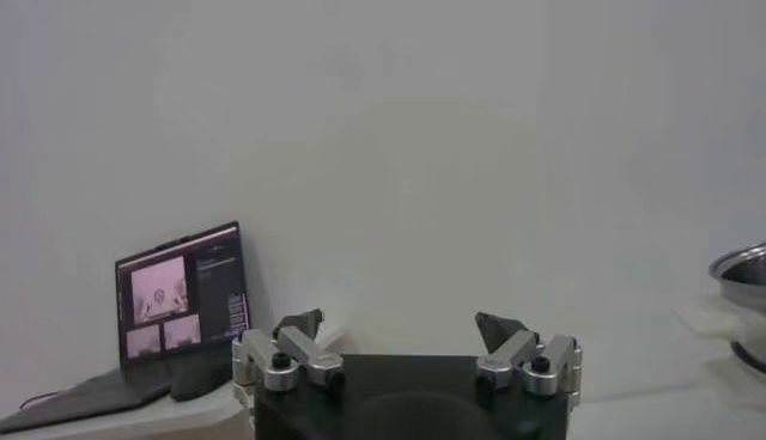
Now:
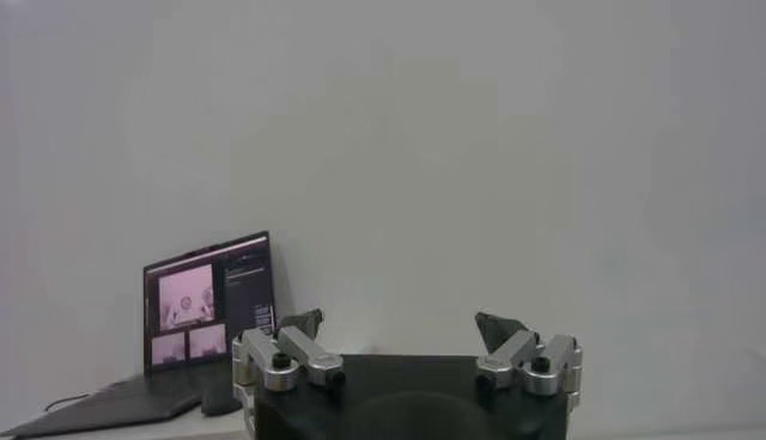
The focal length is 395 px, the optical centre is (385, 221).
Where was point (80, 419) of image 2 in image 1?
[51, 412]
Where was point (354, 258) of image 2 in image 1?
[324, 245]
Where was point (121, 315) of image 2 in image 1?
[95, 310]
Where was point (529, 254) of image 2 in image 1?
[491, 234]
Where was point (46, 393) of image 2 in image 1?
[20, 393]
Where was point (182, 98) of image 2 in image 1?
[146, 90]
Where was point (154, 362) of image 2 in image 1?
[130, 355]
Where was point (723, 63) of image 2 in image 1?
[667, 45]
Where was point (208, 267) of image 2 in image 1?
[180, 259]
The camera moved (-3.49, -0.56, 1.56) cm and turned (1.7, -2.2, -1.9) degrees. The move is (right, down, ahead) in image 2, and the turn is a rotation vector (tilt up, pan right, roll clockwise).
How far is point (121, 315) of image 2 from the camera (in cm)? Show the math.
Same point in image 1: (95, 310)
Lens distortion: small
Corrected for the turn = (95, 310) rotated by (-1.7, 2.2, 1.9) degrees = (113, 311)
Disparity in x = 113 - 121 = -8 px, too small to triangulate
Estimated depth ≈ 101.9 cm
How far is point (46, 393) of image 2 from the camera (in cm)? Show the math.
Same point in image 1: (20, 393)
Lens distortion: small
Corrected for the turn = (20, 393) rotated by (-1.7, 2.2, 1.9) degrees = (37, 389)
Disparity in x = 37 - 46 = -9 px, too small to triangulate
Estimated depth ≈ 109.0 cm
